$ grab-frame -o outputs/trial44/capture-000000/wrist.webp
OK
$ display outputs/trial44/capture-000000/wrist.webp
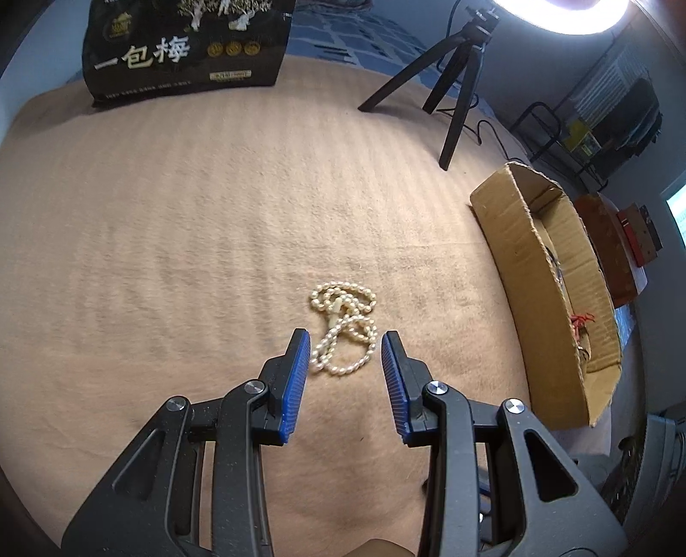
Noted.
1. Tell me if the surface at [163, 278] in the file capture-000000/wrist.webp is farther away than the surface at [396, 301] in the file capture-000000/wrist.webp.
No.
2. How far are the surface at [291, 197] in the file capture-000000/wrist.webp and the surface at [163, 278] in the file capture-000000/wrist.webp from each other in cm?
10.5
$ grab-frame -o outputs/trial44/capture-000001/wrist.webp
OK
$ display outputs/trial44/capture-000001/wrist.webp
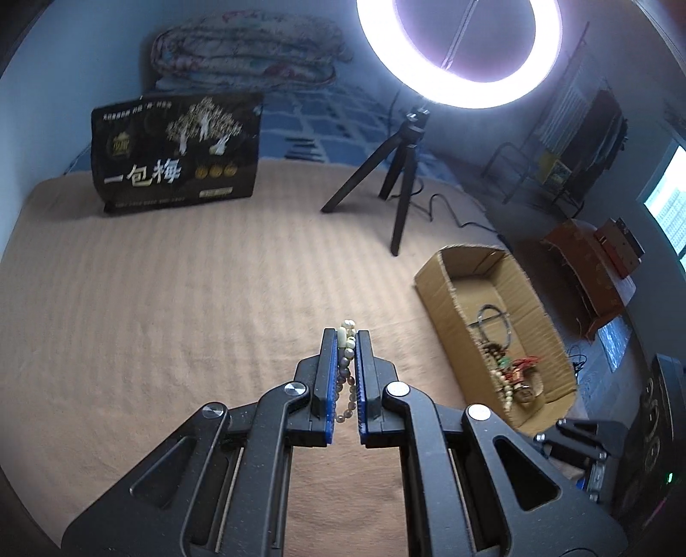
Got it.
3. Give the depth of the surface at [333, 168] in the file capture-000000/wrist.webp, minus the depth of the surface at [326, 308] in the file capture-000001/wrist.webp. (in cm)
-7.1
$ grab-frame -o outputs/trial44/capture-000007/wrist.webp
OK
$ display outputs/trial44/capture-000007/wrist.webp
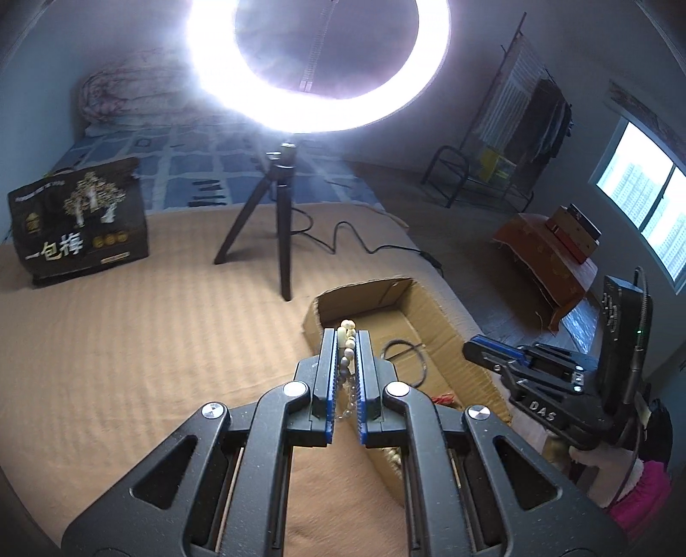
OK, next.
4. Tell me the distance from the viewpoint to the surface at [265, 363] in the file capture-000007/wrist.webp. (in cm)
27.9
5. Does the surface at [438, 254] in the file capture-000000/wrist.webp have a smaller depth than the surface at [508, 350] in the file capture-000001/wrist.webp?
Yes.
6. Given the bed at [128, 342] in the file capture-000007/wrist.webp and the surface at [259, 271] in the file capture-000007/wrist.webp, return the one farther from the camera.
surface at [259, 271] in the file capture-000007/wrist.webp
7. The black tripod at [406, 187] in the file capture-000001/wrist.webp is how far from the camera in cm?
33.1
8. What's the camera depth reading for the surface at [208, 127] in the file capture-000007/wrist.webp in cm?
75.7
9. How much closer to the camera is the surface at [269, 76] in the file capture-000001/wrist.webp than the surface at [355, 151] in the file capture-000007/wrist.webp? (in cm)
98.1
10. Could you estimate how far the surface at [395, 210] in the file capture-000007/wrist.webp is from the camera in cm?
143.4
